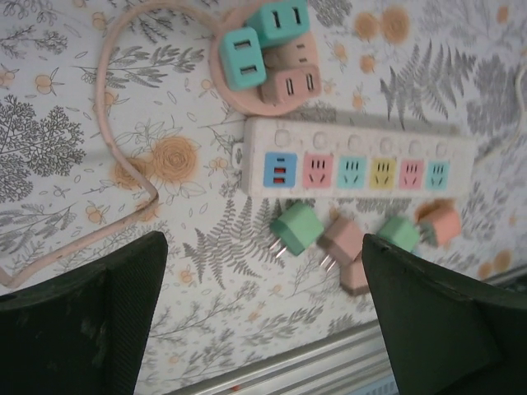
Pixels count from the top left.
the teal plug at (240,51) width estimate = 1.2 inches
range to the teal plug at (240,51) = 9.3 inches
